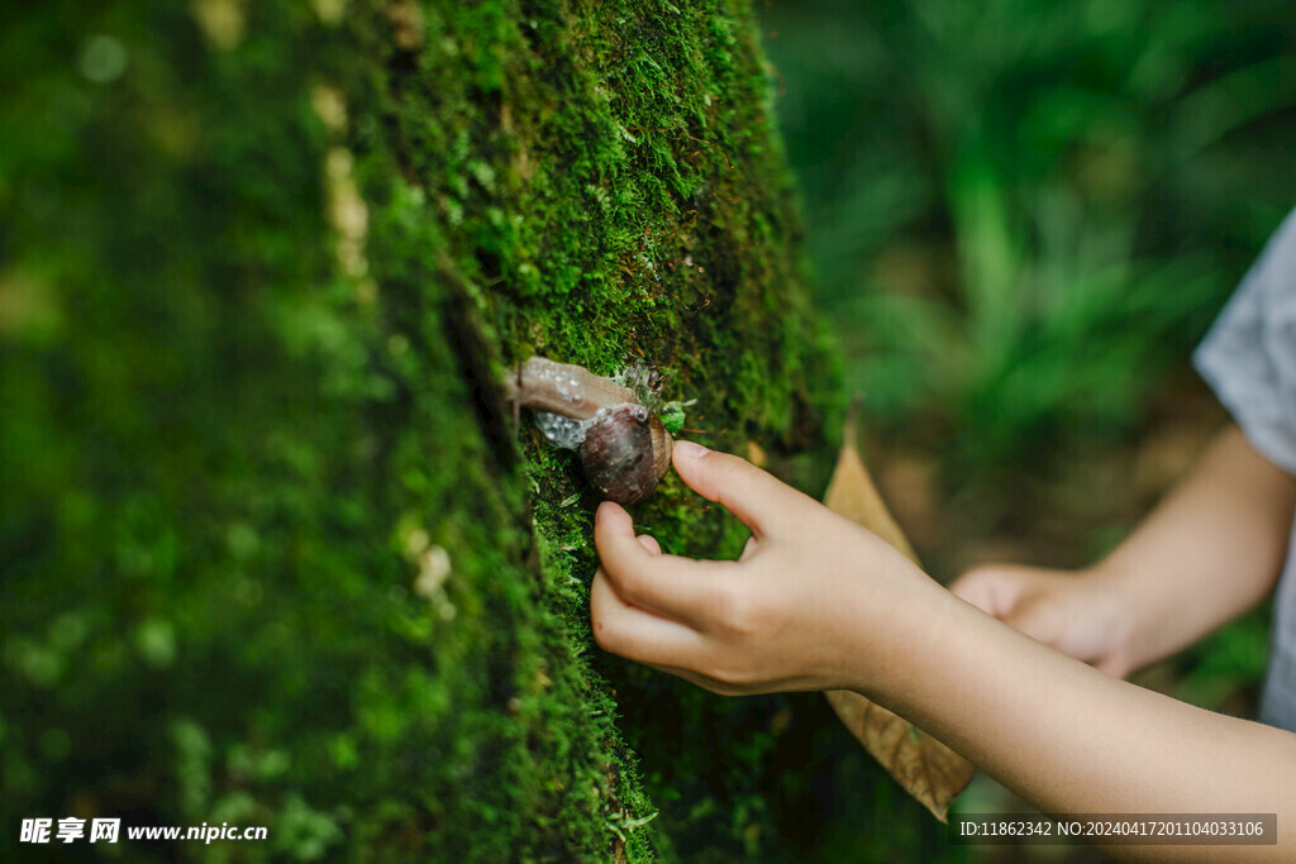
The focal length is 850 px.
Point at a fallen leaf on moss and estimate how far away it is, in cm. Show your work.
Location: (862, 714)
Edge pixels: (847, 423), (939, 819)
Apparent size = √((939 - 847)² + (819 - 423)²) = 407 px
Physical size ≈ 13.0 cm
Depth = focal length · physical size / apparent size = 850 · 13.0 / 407 = 27.1 cm
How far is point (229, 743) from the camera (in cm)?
14.6
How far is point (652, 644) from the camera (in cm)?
20.4
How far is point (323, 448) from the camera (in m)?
0.15
